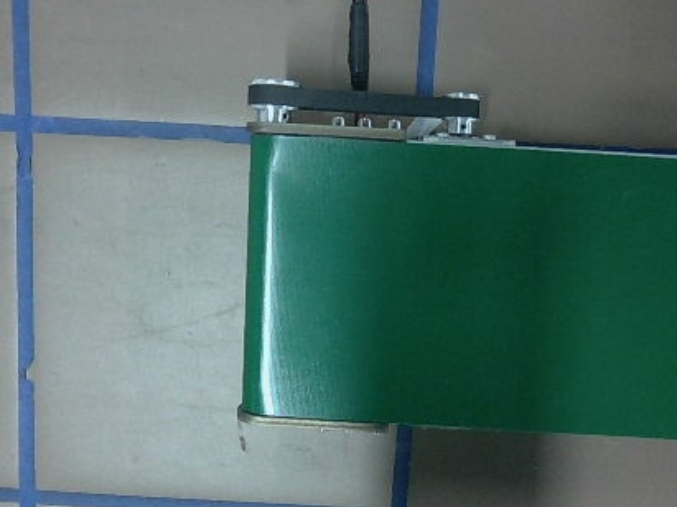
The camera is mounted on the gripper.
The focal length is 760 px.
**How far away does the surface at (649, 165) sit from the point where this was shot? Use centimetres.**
38.7 centimetres

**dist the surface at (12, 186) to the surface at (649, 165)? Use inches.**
14.4 inches

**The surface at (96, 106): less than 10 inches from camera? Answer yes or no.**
No

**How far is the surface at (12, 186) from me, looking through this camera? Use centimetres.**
46.7 centimetres

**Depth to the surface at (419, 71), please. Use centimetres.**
45.3 centimetres

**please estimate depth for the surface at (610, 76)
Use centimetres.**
45.0 centimetres

